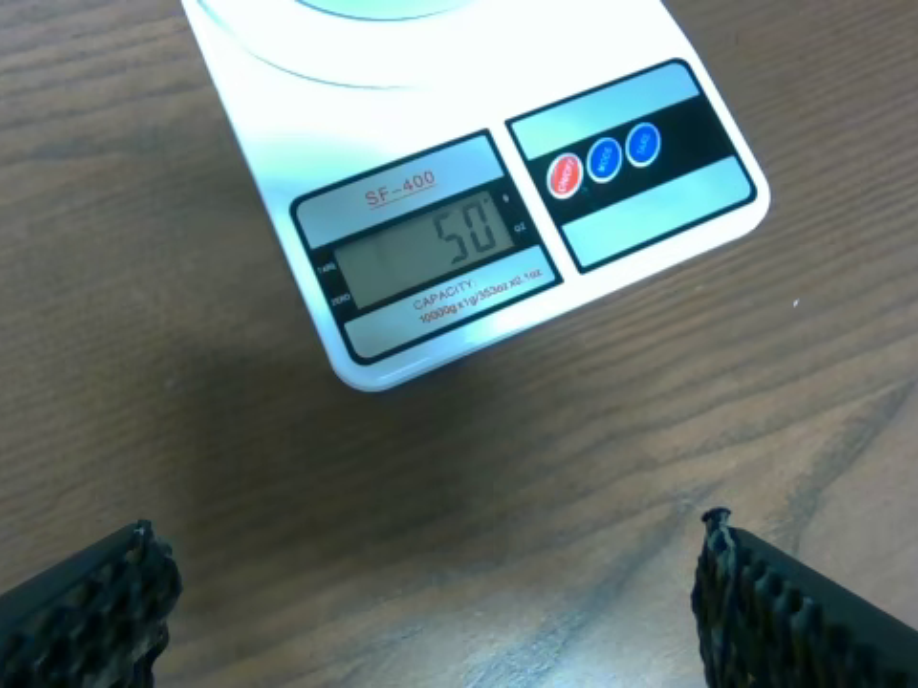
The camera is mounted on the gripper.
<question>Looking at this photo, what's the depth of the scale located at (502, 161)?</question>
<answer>Around 196 millimetres.</answer>
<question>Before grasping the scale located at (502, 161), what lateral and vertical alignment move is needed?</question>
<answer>Right 21 millimetres and up 38 millimetres.</answer>
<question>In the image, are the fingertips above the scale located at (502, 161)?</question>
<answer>No.</answer>
